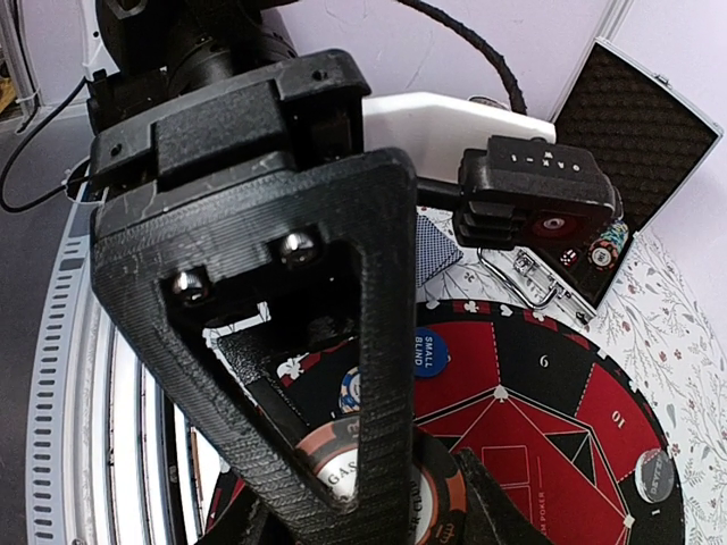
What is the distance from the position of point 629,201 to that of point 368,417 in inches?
22.17

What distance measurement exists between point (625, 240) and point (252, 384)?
52.2cm

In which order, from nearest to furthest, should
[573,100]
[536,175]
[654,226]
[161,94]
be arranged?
1. [536,175]
2. [161,94]
3. [573,100]
4. [654,226]

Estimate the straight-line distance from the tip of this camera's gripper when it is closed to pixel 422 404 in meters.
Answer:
0.233

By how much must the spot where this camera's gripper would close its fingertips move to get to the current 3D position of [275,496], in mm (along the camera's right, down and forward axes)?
(-18, -10, -31)

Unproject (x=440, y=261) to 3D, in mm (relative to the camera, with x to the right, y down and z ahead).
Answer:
(75, -8, 381)

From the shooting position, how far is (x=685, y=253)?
500 mm

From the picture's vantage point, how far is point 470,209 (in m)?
0.106

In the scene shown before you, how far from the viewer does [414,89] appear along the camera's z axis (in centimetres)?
64.4

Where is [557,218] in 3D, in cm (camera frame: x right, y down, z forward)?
(5.9, -1.6, 10.9)

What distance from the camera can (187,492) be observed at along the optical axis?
238 millimetres

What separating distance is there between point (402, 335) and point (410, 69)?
65.5 cm

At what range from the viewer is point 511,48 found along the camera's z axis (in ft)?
1.961

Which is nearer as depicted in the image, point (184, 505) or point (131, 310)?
point (131, 310)

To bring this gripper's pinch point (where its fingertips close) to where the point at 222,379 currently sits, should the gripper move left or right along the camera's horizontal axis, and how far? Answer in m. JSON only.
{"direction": "left", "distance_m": 0.028}

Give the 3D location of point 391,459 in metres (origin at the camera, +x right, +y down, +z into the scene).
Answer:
(0.005, 0.035, 0.065)

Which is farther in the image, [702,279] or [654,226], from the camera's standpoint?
[654,226]

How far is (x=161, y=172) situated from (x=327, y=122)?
0.119ft

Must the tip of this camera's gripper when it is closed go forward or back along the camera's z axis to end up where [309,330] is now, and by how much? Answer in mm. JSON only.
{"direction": "forward", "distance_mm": 37}

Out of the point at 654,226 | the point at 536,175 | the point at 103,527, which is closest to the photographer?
the point at 536,175

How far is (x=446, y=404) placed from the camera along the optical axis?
31.6cm

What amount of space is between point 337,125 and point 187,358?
0.185ft

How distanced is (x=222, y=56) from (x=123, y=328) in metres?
0.093

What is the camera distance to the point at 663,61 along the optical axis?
471mm

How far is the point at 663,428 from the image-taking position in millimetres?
333

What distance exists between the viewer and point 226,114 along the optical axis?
69 mm

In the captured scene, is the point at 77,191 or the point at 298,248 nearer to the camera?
the point at 298,248
